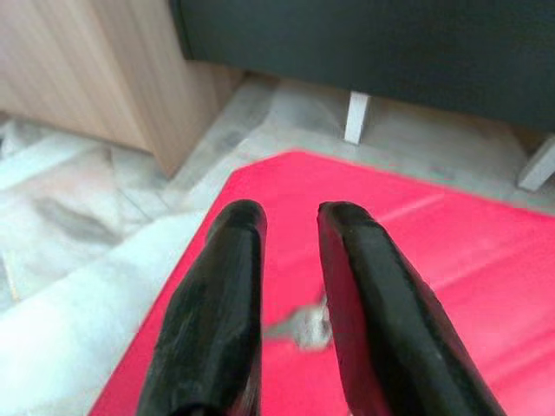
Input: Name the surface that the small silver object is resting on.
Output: A bright red, smooth surface
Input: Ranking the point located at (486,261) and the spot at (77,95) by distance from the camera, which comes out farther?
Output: spot at (77,95)
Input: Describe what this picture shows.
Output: Two dark gripper fingers reach toward a small silver key-like object on a bright red surface, with a marble-look floor and furniture behind.
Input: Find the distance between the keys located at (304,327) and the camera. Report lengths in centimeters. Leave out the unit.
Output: 18.1
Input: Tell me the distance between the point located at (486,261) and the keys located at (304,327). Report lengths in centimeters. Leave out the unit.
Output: 12.1
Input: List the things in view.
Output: Two black gripper fingers, a silver key-like object, a red surface, a dark piece of furniture with light legs, a wood-grain panel and a marble-look floor.
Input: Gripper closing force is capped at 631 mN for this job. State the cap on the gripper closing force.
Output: 631 mN
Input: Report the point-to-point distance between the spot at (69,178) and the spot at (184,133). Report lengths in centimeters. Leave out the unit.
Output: 30.0
